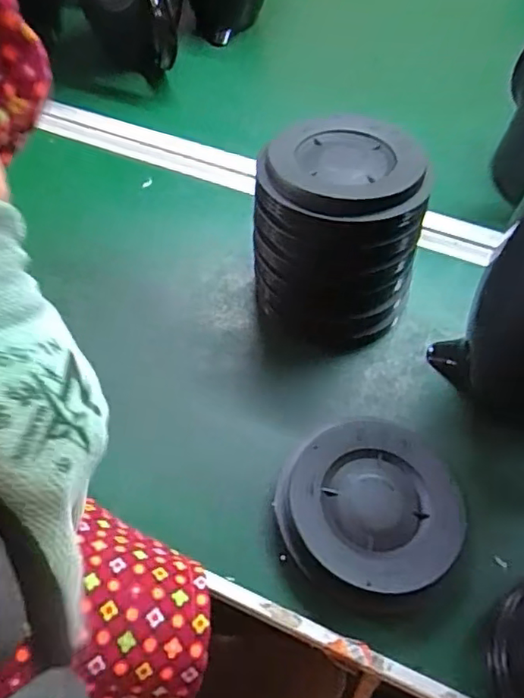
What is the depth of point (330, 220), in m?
0.39
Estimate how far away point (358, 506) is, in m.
0.36
